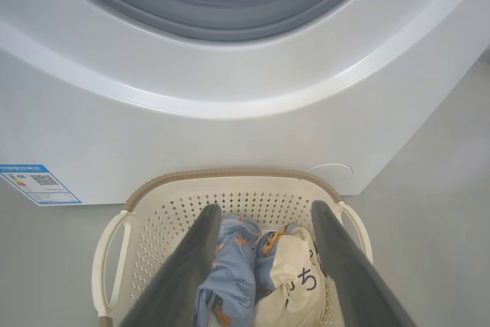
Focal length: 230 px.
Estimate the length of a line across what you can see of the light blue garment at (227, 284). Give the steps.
Physical size ≈ 15.6 cm
Endpoints: (222, 325), (237, 216)
Apparent size = √((237 - 222)² + (325 - 216)²) = 110 px
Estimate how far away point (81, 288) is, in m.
0.344
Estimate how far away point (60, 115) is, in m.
0.239
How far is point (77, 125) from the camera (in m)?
0.253
